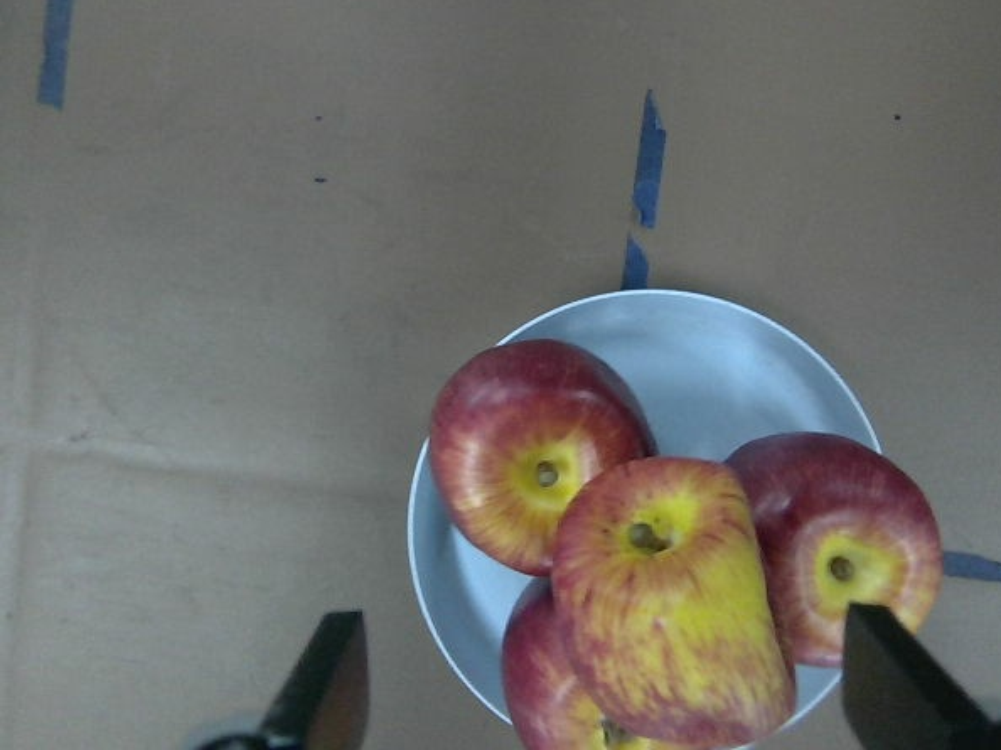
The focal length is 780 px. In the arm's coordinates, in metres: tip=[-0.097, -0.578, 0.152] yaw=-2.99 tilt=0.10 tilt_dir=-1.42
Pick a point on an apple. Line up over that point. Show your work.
Apple: at (658, 577)
Going straight down, the gripper lands at: (593, 585)
Offset right in the image: about 0.016 m
Offset up in the image: about 0.004 m
Image right, in the arm's axes = (cos(yaw), sin(yaw)) = (cos(-2.99), sin(-2.99)) = (-0.989, -0.151)
Image up, in the arm's axes = (-sin(yaw), cos(yaw)) = (0.151, -0.989)
Move = offset right * image right + offset up * image up = 0.016 * (-0.989, -0.151) + 0.004 * (0.151, -0.989) = (-0.015, -0.006) m
Goal = tip + move = (-0.097, -0.578) + (-0.015, -0.006) = (-0.112, -0.584) m
Distance to move = sqrt((-0.015)^2 + (-0.006)^2) = 0.016 m
Lined up before moving (within 0.02 m)? 0.016 < 0.02, so yes
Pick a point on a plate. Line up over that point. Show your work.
Plate: at (720, 378)
Going straight down, the gripper lands at: (593, 585)
Offset right in the image: about 0.057 m
Offset up in the image: about 0.046 m
Image right, in the arm's axes = (cos(yaw), sin(yaw)) = (cos(-2.99), sin(-2.99)) = (-0.989, -0.151)
Image up, in the arm's axes = (-sin(yaw), cos(yaw)) = (0.151, -0.989)
Move = offset right * image right + offset up * image up = 0.057 * (-0.989, -0.151) + 0.046 * (0.151, -0.989) = (-0.049, -0.054) m
Goal = tip + move = (-0.097, -0.578) + (-0.049, -0.054) = (-0.146, -0.632) m
Distance to move = sqrt((-0.049)^2 + (-0.054)^2) = 0.073 m
Lined up before moving (within 0.02 m)? 0.073 >= 0.02, so no
